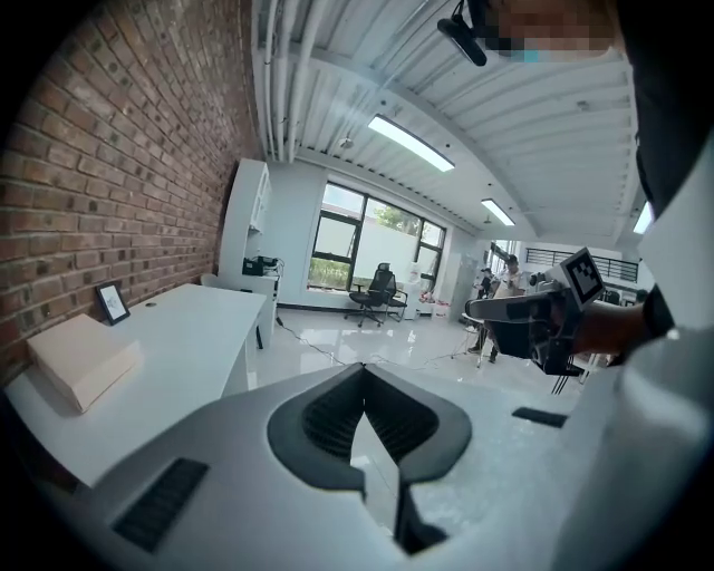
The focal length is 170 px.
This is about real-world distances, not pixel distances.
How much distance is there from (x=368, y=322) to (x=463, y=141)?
118.90 inches

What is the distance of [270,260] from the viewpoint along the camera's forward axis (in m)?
1.92

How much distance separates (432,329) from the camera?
10.683 ft

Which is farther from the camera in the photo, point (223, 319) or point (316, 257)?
point (316, 257)

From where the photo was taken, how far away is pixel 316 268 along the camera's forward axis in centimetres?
313.1

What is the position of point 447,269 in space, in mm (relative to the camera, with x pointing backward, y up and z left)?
(-4083, 335, -2337)

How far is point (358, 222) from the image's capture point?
10.789ft

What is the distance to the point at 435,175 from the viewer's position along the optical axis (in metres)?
2.46

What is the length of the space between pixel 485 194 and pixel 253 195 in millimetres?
3610

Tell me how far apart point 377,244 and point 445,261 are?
2059 millimetres

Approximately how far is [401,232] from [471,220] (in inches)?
80.64

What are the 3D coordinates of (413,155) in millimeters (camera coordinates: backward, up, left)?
(-2111, 1917, -824)

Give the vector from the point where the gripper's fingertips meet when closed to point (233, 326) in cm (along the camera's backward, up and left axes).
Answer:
(-47.6, -13.0, 52.4)

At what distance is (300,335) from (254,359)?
3.132 feet

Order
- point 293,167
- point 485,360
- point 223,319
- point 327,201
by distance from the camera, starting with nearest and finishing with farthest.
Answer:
point 223,319 → point 485,360 → point 293,167 → point 327,201

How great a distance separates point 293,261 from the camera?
2717 millimetres

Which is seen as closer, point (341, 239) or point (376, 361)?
point (376, 361)

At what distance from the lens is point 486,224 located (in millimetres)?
3713

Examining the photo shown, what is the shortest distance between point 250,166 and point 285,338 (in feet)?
6.22

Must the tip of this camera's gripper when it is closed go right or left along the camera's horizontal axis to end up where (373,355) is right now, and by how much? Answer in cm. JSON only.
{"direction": "right", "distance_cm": 16.7}

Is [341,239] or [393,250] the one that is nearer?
[341,239]

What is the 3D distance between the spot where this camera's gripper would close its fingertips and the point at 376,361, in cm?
191.5

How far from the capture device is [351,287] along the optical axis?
3477mm

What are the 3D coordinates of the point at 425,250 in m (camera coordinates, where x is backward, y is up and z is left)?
(-4.163, 0.831, -1.746)

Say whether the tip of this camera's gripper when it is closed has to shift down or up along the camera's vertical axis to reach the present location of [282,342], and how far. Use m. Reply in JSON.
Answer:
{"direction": "down", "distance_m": 0.645}

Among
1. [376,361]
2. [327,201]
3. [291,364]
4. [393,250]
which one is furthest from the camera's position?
[393,250]

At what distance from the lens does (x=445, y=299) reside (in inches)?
159.48
